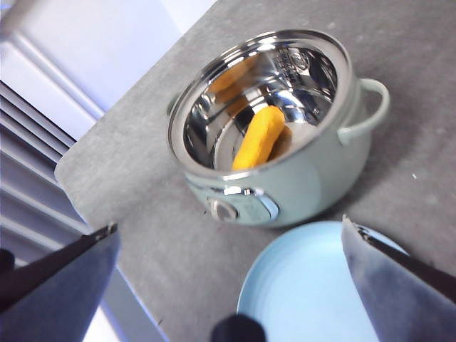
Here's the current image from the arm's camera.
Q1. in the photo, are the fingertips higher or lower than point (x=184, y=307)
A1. Higher.

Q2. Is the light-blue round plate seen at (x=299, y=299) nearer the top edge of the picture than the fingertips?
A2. No.

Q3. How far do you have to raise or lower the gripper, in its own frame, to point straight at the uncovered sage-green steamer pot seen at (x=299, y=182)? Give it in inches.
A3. Down: 2.3 in.

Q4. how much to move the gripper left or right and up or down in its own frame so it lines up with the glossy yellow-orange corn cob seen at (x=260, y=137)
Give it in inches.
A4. Right: 1.4 in; down: 1.5 in.

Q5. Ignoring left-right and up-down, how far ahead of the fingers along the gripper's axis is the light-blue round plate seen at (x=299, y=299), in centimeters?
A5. 16.5 cm.

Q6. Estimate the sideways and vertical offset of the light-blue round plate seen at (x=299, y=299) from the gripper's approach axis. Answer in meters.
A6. Right: 0.073 m; down: 0.190 m.

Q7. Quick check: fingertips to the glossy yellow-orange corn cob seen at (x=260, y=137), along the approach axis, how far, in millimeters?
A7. 287 mm.

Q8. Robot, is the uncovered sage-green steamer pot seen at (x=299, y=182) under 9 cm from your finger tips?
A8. No.

